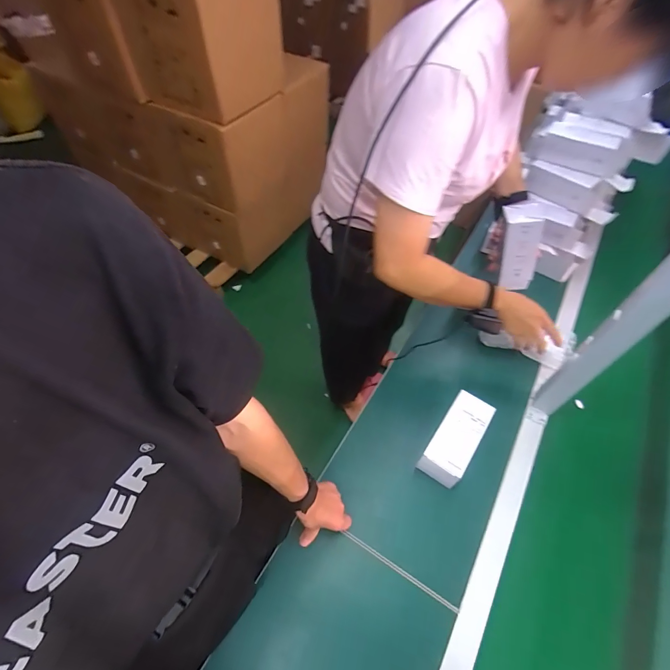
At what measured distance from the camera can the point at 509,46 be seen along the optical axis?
0.565 m

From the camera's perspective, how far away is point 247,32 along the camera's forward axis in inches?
43.18

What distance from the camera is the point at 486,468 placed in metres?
0.731

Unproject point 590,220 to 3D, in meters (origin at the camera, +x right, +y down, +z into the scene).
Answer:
(0.693, -0.311, 0.973)

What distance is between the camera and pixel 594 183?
3.137 ft

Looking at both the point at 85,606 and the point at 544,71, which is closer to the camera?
the point at 85,606

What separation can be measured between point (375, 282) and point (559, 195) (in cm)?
56.7

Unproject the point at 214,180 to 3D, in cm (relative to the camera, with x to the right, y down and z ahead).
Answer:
(-51.2, -65.4, 151.9)

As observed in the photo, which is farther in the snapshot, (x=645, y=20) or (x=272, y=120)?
(x=272, y=120)

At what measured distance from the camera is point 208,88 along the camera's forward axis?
119.5 cm

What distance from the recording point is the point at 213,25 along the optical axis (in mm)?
1078

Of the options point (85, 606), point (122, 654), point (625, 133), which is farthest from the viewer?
point (625, 133)

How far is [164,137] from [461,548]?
1726 mm

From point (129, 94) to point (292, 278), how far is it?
98.9cm

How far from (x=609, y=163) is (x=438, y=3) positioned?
699mm

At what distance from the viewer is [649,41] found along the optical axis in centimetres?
47.4

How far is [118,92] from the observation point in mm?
1418

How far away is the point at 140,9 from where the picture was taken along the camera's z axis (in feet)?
3.718

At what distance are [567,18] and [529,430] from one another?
0.691 m

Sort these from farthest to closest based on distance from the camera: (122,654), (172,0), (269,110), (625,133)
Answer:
1. (269,110)
2. (172,0)
3. (625,133)
4. (122,654)

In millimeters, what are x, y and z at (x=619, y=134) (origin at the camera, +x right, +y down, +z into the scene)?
(768, -540, 966)

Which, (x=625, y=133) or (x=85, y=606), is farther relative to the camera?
(x=625, y=133)

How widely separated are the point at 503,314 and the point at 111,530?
686 mm
